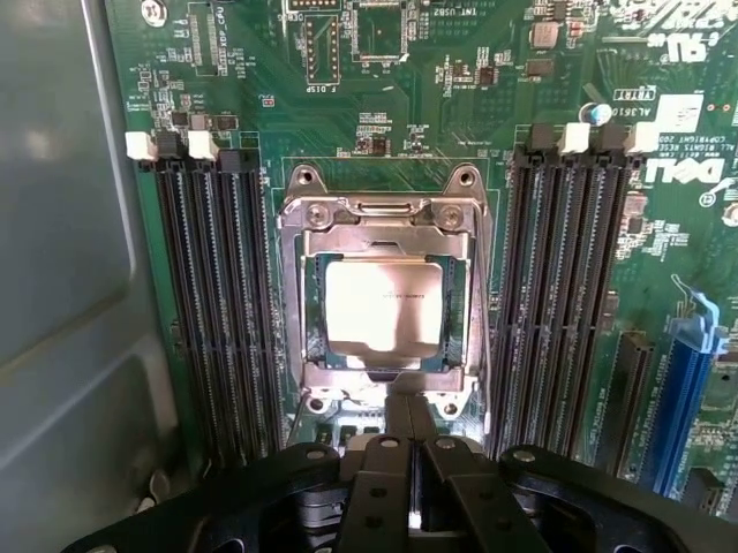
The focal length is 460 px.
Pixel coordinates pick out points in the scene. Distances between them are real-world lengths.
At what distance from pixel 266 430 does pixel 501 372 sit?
103mm

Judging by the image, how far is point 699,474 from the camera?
190mm

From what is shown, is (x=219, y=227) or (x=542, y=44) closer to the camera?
(x=542, y=44)

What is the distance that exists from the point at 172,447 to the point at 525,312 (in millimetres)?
164

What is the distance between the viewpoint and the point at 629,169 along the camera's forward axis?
0.15 meters

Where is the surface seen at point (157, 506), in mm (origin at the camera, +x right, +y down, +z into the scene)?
(-39, 42, 83)

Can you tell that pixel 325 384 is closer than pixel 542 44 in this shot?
No

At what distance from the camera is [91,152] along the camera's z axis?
14.5cm

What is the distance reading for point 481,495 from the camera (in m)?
0.08

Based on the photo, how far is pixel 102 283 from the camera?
0.496 feet

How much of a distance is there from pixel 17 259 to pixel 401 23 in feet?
0.42

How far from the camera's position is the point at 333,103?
15.0cm

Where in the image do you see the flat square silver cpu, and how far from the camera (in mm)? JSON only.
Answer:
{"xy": [385, 301], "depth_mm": 165}

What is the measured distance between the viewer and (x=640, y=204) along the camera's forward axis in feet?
0.50

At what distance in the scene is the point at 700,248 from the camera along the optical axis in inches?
6.24

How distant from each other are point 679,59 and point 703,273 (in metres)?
0.07

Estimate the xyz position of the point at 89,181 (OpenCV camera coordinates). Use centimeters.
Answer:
(-8.9, -3.2, 14.4)
